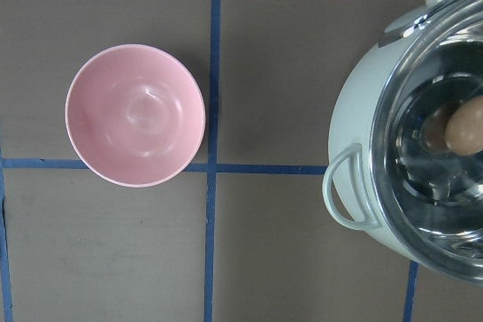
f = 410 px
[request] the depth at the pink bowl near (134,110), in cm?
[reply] It's about 43.8 cm away.
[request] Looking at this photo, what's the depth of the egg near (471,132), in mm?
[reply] About 378 mm.
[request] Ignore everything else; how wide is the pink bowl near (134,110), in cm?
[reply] Around 13.5 cm across.
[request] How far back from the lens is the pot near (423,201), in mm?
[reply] It's 416 mm away.
